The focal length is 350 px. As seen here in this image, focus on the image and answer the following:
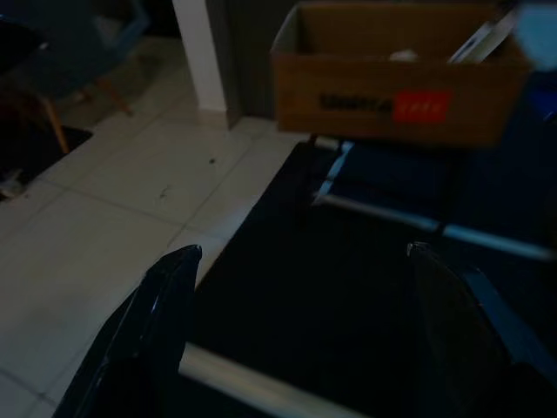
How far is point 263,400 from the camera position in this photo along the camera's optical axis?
0.682m

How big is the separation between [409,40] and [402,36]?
1.9 centimetres

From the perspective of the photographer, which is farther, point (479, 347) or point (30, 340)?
point (30, 340)

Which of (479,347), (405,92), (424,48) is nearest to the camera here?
(479,347)

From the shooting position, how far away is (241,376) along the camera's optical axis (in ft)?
2.350

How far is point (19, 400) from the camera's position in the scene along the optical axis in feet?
2.489

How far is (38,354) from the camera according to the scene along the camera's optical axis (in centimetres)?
81.3

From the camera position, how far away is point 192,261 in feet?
0.324

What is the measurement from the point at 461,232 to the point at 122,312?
1.029m

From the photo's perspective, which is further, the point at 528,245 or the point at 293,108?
the point at 528,245

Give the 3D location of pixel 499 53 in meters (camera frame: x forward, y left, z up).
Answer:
(0.669, -0.416, 0.288)

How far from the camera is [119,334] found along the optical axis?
0.226ft

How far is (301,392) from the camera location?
2.267ft

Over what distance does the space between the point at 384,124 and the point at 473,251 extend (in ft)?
1.561

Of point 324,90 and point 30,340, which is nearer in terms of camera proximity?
point 324,90

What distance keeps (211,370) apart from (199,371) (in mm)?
26

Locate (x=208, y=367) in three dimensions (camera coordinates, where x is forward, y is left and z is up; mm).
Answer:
(735, 147, -337)

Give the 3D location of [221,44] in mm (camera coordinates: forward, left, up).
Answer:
(1245, 203, 566)

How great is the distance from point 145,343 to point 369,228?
0.964 metres

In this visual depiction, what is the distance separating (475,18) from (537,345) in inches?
35.19

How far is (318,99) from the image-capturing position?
65.6 centimetres

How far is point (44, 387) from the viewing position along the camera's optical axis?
0.767 meters

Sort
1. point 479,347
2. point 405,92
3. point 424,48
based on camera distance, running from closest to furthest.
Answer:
point 479,347 → point 405,92 → point 424,48
